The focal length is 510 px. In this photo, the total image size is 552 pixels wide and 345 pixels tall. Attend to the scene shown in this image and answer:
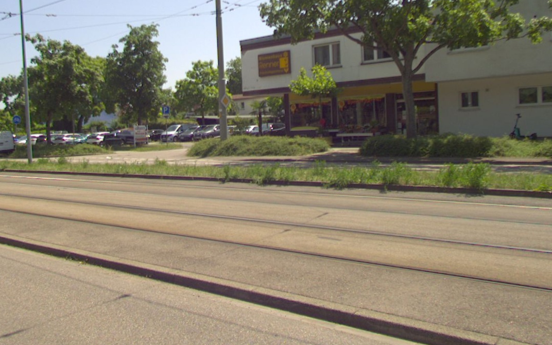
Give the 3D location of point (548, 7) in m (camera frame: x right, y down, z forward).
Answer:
(12.15, -7.27, 24.68)

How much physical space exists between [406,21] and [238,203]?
12469 mm

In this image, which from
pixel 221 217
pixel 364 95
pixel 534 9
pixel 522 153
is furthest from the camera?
pixel 364 95

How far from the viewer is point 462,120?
29075 millimetres

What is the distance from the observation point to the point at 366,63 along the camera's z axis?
29.7m

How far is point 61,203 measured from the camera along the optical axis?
36.7 ft

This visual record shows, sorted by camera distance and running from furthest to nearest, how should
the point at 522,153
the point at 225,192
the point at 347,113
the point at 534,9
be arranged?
the point at 347,113 > the point at 534,9 > the point at 522,153 > the point at 225,192

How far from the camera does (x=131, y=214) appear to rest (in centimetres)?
910

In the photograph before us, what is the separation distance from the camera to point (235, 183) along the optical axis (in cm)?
1330

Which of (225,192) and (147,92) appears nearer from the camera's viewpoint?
(225,192)

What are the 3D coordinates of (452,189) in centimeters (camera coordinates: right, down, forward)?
(331, 30, 1044)

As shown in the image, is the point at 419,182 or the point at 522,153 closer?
the point at 419,182

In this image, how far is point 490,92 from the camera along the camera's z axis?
28164 mm

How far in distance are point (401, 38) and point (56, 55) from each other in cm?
2813

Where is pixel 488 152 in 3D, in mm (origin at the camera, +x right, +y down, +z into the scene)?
(7441, -733, 19466)

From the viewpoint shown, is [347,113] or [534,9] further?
[347,113]

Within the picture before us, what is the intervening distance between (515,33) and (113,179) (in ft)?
59.8

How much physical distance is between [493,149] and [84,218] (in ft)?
50.3

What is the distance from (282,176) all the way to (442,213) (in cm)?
482

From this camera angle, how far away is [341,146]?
28266mm

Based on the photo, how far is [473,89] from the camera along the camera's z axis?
28.6 meters

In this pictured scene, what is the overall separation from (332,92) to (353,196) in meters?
18.7

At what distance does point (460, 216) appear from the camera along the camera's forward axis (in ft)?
26.9
